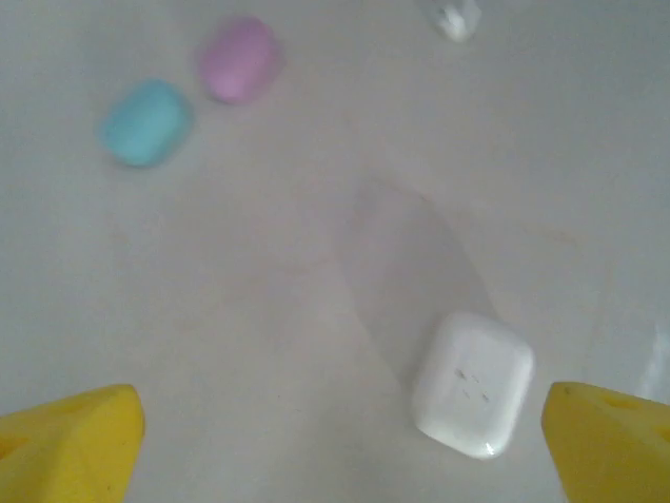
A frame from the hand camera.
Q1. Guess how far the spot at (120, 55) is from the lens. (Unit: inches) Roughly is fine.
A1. 13

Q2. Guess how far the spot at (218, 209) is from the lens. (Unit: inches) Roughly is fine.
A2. 10

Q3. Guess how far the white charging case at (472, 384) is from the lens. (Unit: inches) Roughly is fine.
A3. 8

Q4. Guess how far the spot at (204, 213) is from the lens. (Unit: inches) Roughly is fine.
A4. 10

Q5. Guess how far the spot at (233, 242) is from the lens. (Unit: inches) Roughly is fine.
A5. 10

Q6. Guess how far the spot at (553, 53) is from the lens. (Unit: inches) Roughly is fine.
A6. 10

